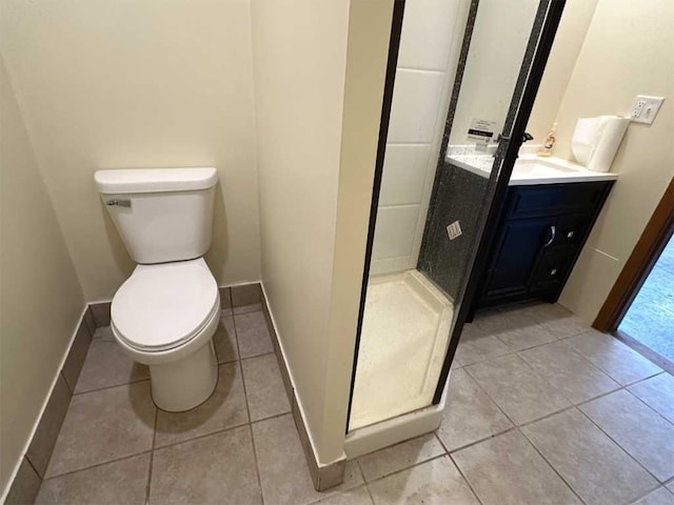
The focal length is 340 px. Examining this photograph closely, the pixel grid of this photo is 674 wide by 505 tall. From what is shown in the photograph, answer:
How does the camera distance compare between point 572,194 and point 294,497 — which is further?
point 572,194

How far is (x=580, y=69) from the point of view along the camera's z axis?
1933mm

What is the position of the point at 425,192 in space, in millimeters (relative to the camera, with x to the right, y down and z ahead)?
(454, -309, 1725)

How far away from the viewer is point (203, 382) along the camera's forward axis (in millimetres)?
1381

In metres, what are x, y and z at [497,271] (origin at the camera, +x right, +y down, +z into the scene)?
(0.88, 0.11, 1.85)

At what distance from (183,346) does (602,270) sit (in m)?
2.18

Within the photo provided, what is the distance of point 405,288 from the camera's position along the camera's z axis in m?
1.79

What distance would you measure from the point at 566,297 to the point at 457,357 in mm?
973

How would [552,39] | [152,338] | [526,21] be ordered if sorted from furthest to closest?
[152,338], [526,21], [552,39]

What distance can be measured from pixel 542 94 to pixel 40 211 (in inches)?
102

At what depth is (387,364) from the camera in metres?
1.45

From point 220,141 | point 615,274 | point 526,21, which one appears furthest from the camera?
point 615,274

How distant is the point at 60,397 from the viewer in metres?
1.31

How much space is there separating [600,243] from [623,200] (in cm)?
26

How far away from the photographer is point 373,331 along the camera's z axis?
1.49m

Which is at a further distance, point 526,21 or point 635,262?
point 635,262

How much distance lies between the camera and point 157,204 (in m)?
1.41

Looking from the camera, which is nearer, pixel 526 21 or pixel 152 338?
pixel 526 21

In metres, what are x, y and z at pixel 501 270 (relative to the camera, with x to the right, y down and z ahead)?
(0.91, 0.10, 1.86)

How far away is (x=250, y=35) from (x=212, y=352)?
135 centimetres

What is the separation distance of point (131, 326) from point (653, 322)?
288cm

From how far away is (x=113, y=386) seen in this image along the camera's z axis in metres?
1.45

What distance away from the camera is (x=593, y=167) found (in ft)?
6.07
